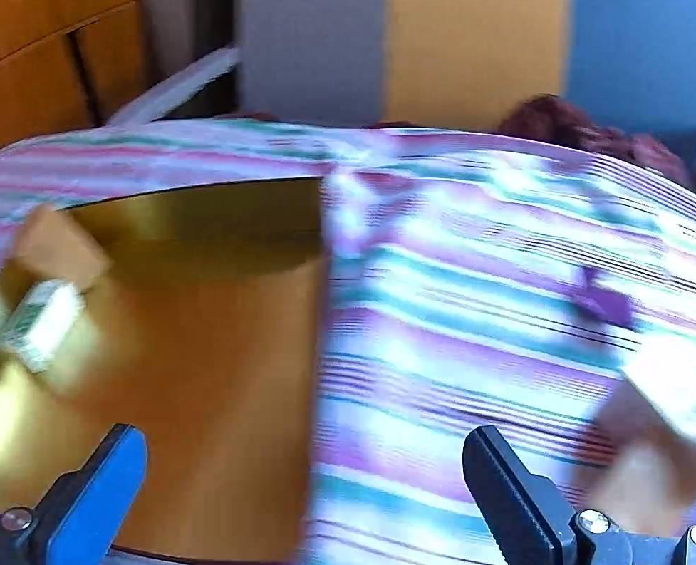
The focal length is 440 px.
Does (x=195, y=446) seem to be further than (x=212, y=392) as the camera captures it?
No

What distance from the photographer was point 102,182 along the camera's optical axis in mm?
477

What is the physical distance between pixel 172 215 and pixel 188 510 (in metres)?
0.25

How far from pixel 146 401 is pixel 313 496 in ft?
0.42

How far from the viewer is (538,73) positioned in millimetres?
774

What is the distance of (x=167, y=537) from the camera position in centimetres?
19.3

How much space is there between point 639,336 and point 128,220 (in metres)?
0.44

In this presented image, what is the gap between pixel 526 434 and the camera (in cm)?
23.6

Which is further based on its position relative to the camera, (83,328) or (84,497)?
(83,328)

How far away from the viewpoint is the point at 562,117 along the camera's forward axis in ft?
1.91

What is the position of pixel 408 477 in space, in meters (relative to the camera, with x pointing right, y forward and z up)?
(0.034, 0.218, -0.103)

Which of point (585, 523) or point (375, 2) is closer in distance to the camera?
point (585, 523)

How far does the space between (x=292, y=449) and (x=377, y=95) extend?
858 mm

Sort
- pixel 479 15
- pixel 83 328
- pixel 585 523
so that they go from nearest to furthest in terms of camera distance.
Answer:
pixel 585 523
pixel 83 328
pixel 479 15

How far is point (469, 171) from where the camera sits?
418 mm

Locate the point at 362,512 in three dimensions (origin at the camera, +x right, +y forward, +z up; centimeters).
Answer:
(1.0, 20.3, -11.7)

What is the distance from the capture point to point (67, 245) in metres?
0.30

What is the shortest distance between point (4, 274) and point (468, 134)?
1.755 ft

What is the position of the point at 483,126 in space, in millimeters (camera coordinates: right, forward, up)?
(296, 874, 335)

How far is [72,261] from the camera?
0.31m

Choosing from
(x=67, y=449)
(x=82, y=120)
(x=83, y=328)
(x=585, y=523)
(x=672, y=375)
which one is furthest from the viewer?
(x=82, y=120)

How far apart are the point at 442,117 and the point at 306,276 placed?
0.71 metres

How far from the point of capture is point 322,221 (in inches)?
13.90
